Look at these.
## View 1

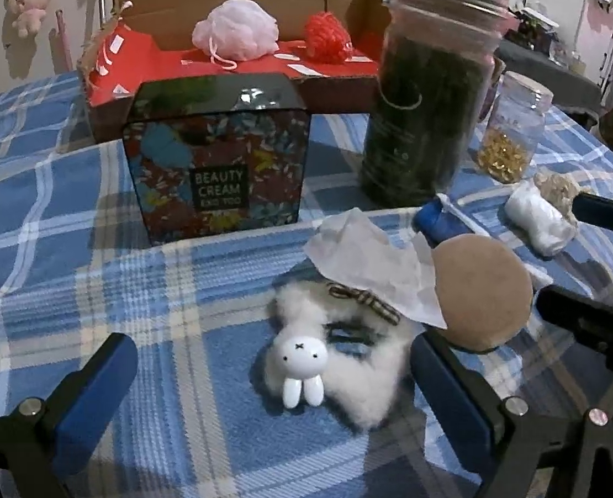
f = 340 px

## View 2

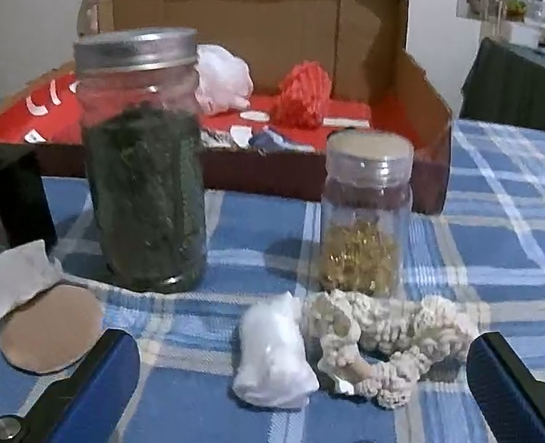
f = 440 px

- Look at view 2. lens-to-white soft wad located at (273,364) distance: 16 cm.
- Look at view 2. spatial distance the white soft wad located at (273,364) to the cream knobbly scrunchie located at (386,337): 5 cm.
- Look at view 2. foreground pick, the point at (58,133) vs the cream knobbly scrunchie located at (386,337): The cream knobbly scrunchie located at (386,337).
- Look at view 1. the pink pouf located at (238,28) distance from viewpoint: 30 cm.
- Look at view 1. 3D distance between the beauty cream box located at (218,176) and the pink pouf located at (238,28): 27 cm.
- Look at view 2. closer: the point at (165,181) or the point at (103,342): The point at (103,342).
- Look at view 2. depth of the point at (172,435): 15 cm.
